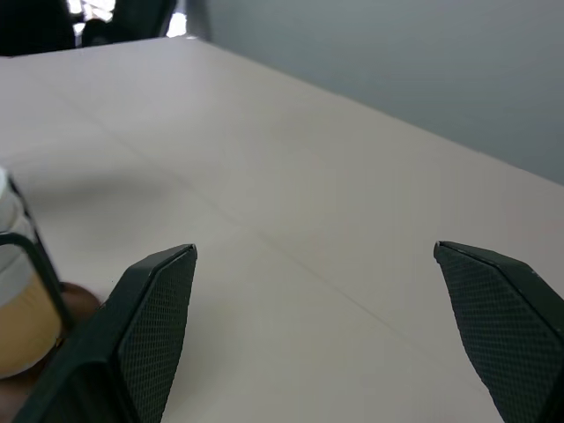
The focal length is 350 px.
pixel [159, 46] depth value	32.0 inches
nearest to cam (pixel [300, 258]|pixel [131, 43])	Pixel [300, 258]
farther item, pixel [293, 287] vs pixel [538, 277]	Pixel [293, 287]
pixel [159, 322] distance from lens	2.9 inches
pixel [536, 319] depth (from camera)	2.5 inches
